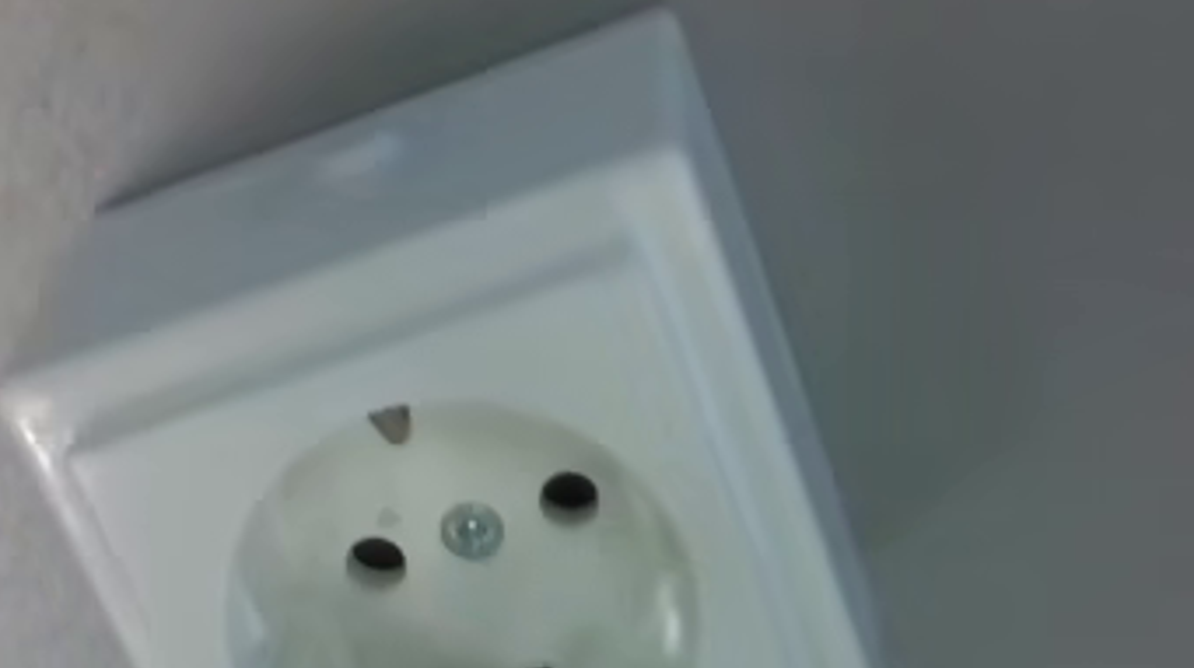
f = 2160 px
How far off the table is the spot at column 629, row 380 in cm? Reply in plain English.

It's 4.9cm up.

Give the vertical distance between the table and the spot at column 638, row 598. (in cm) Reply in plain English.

Its height is 3.8cm.

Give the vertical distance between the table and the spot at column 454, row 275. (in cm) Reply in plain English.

Its height is 4.7cm.

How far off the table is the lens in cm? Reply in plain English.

It's 20.9cm up.

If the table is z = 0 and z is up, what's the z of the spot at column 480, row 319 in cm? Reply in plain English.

It's 4.9cm up.

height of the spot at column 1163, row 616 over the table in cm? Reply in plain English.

Its height is 0.0cm.

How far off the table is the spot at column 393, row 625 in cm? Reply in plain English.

It's 3.4cm up.

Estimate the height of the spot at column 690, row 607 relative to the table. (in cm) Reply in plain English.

It's 4.7cm up.

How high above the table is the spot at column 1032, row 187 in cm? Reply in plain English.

It's 0.0cm up.

